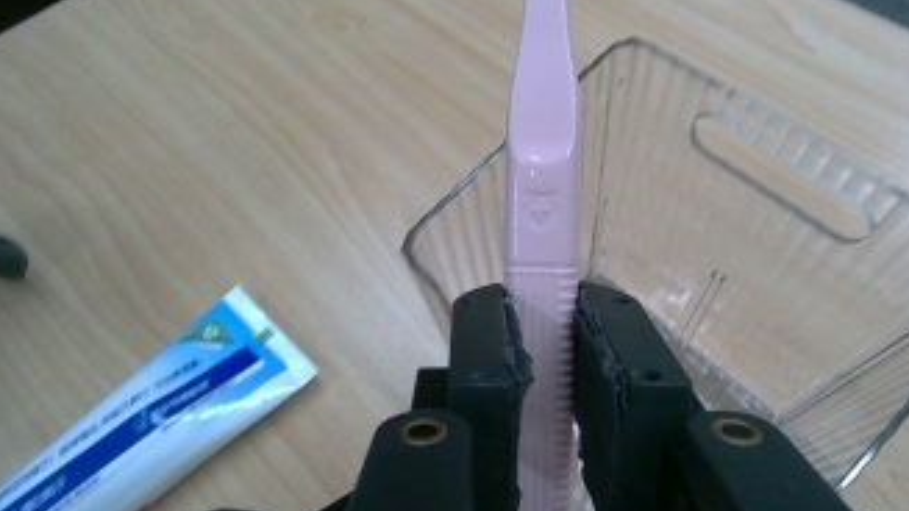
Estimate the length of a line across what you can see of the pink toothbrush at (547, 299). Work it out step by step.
Physical span ≈ 1.0 cm
Edges: (509, 299), (573, 300)
Span in pixels = √((573 - 509)² + (300 - 299)²) = 64 px
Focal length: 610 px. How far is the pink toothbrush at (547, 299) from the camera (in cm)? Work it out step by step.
Distance = focal length × physical span / span in pixels = 610 × 1.0 / 64 = 9.5 cm
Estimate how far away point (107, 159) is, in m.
0.321
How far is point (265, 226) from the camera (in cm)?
29.2
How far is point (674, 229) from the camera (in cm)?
20.9
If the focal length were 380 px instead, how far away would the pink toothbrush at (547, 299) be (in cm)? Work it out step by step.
Distance = focal length × physical span / span in pixels = 380 × 1.0 / 64 = 5.9 cm
